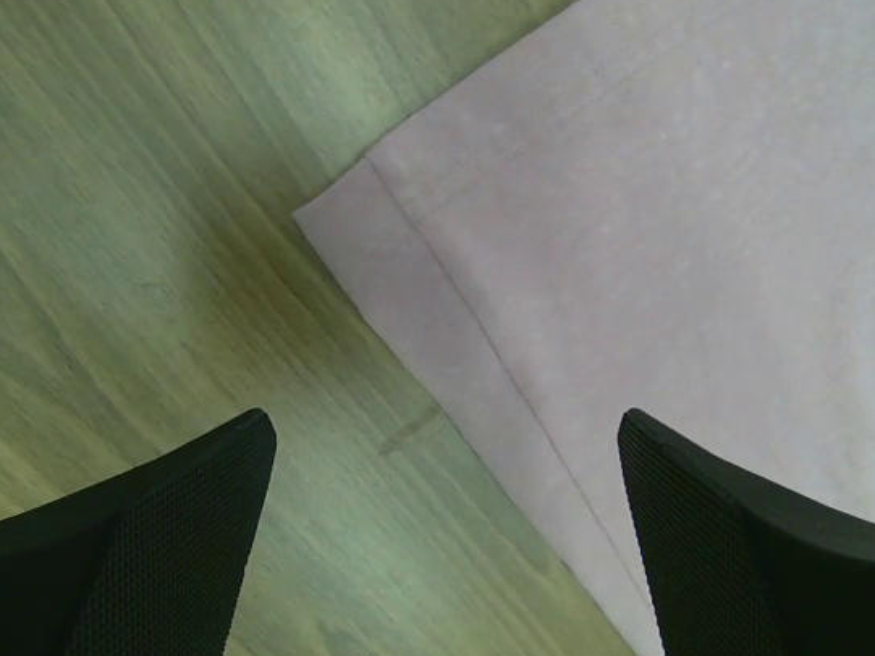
In the pointing direction, the distance still to close between the jaws and the fabric @ (693, 209) is 8.5 centimetres.
With the gripper as reference, the fabric @ (693, 209) sits to the right.
